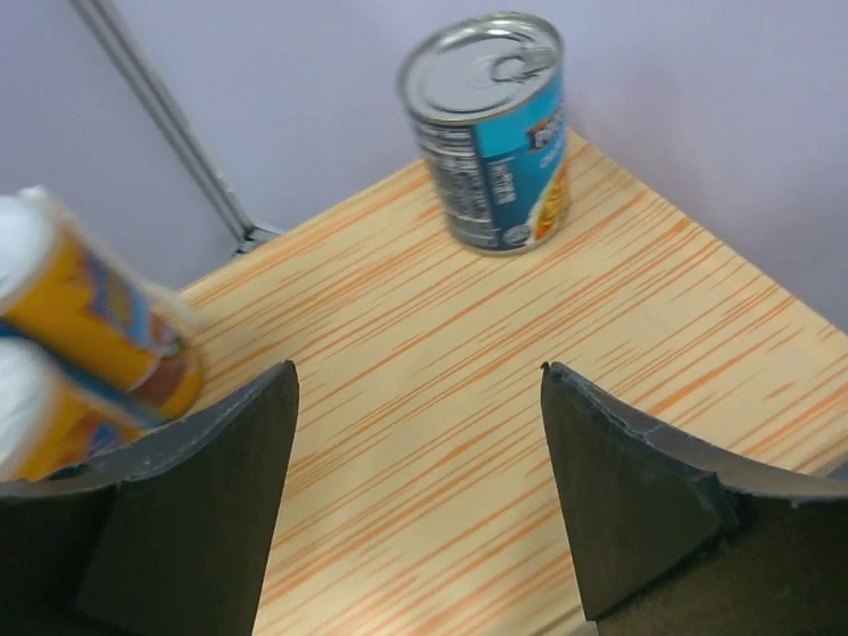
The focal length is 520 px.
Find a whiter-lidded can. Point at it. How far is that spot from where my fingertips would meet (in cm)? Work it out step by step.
Where the fingertips would meet: at (417, 378), depth ≈ 14.9 cm
Whiter-lidded can: at (481, 82), depth ≈ 26.5 cm
Ahead = object depth - fingertip depth = 26.5 - 14.9 = 11.6 cm
Right of the fingertips ≈ 3.2 cm
Down from the fingertips ≈ -13.9 cm
Total distance = √(ahead² + right² + down²) = √(11.6² + 3.2² + (-13.9)²) = 18.4 cm
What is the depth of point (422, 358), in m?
0.306
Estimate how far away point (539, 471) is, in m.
0.253
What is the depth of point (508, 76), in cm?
26.3
